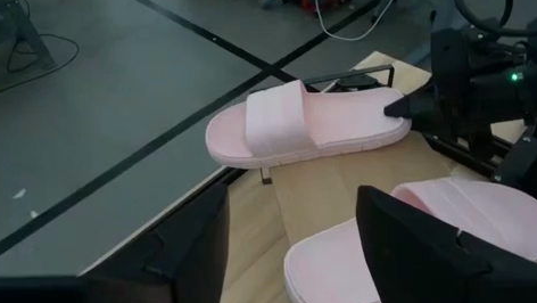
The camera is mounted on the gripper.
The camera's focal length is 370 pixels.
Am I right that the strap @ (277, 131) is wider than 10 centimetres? no
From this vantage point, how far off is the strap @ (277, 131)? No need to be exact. 41 centimetres
